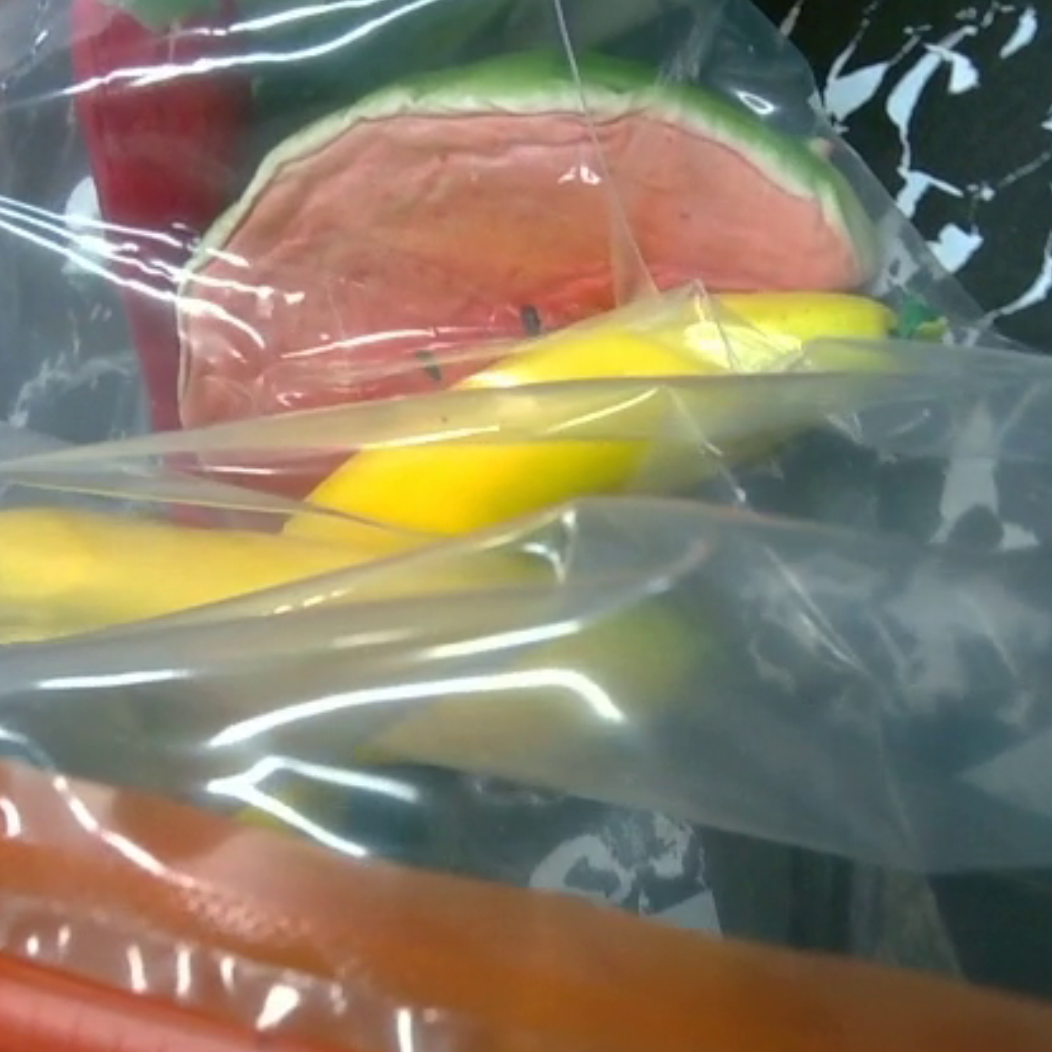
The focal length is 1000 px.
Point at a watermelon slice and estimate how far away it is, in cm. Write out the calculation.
Pixel: (444, 214)
Opposite edges: (182, 292), (805, 141)
Span in pixels = sqrt((805 - 182)^2 + (292 - 141)^2) = 641 px
Real span ≈ 10.4 cm
Distance = focal length * real span / span in pixels = 1000 * 10.4 / 641 = 16.2 cm
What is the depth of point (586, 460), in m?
0.133
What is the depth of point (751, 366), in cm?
13.2
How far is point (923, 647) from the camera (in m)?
0.113
